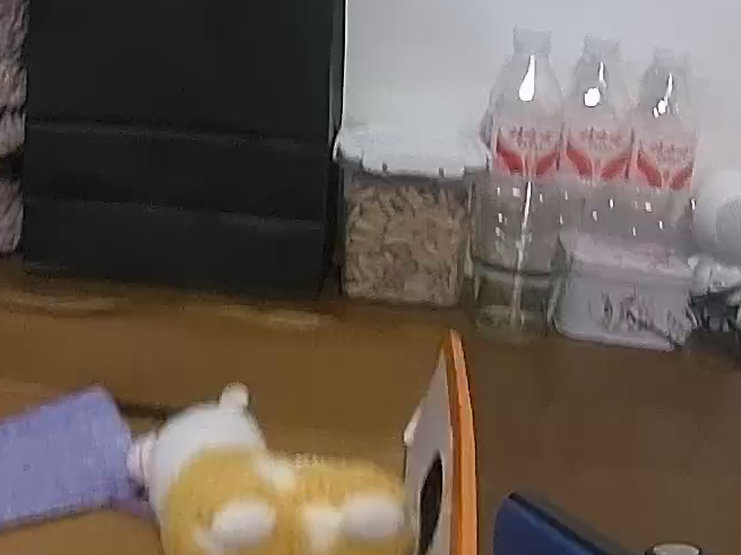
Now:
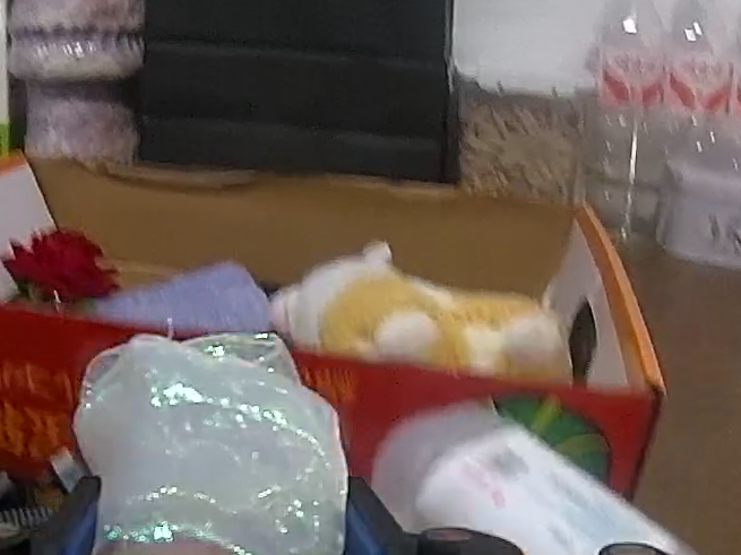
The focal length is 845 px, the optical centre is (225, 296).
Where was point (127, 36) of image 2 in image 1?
[9, 113]
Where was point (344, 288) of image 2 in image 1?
[189, 463]
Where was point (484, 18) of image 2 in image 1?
[375, 85]
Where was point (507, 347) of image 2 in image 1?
[346, 528]
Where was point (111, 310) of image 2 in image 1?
out of view
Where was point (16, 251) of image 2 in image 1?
out of view
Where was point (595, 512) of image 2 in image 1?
out of view
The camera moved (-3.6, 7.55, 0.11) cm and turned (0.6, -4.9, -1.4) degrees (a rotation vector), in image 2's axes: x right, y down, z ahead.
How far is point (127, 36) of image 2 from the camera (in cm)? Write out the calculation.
Same point in image 1: (9, 113)
Lens distortion: too large to triangulate
Estimated depth ~ 72.2 cm
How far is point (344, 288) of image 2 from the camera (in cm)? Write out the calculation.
Same point in image 1: (189, 463)
Lens distortion: small
Without the rotation = (189, 463) rotated by (-0.6, 4.9, 1.4) degrees = (257, 472)
Shift in y = 472 - 288 = 184 px
Pixels from centre = 472 - 296 = 176 px
Depth = (focal length * move down - pixels from centre * move ahead) / shift = (845 * 7.55 - 176 * 0.11) / 184 = (6379.75 - 19.36) / 184 = 6360.39 / 184 = 34.6 cm
